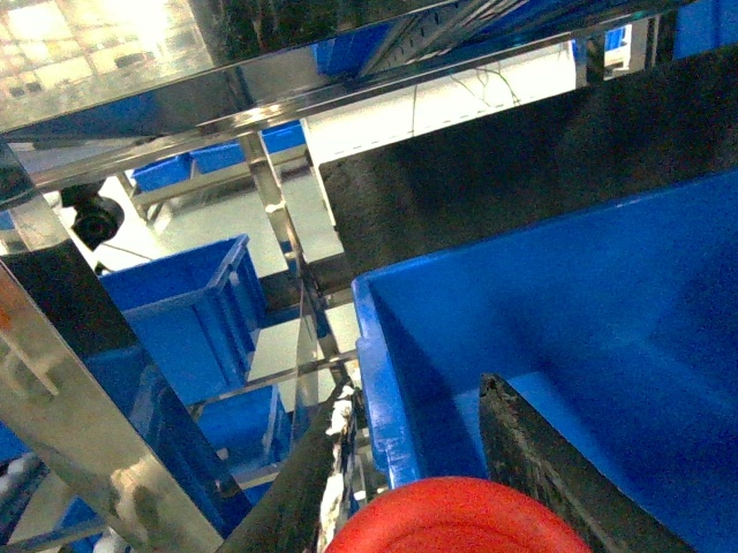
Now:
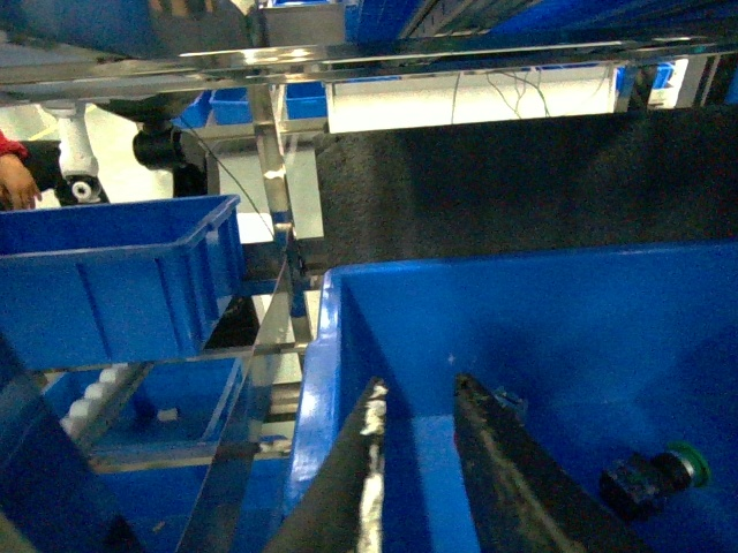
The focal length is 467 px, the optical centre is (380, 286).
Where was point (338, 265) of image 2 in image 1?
[361, 273]
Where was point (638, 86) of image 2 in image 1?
[591, 55]
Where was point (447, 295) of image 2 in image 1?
[463, 279]
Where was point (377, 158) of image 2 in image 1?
[377, 173]
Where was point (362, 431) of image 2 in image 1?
on the gripper
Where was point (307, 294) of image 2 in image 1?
[327, 312]
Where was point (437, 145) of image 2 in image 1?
[426, 152]
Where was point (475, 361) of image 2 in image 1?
[499, 332]
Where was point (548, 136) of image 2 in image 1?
[520, 123]
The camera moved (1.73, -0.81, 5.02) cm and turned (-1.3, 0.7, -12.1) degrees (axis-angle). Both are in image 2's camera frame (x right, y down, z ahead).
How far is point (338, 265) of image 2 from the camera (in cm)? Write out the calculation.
In image 1: (361, 273)
Lens distortion: small
Corrected for the turn = (361, 273) rotated by (1.3, -0.7, 12.1) degrees = (360, 258)
Disparity in x = 360 - 338 = 22 px
Pixels from centre = 360 - 380 = -20 px
Depth = (focal length * move right - pixels from centre * move ahead) / disparity = (467 * 1.73 - (-20) * 5.02) / 22 = (807.91 - (-100.4)) / 22 = 908.31 / 22 = 41.3 cm
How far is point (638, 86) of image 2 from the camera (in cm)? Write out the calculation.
In image 1: (591, 55)
Lens distortion: small
Corrected for the turn = (591, 55) rotated by (1.3, -0.7, 12.1) degrees = (631, 92)
Disparity in x = 631 - 638 = -7 px, too small to triangulate
Depth ≈ 79.9 cm
